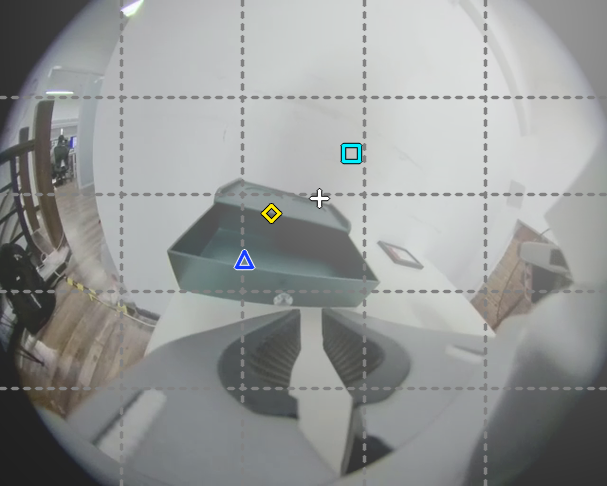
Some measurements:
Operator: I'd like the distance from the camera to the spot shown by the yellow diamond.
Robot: 22.0 cm.
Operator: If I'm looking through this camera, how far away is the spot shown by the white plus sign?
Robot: 35.9 cm.
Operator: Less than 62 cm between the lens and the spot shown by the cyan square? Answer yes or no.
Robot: Yes.
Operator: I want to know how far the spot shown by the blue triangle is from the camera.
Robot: 21.4 cm.
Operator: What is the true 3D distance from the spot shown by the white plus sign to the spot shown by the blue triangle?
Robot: 24.3 cm.
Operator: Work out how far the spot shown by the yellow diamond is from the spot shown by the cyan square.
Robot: 25.6 cm.
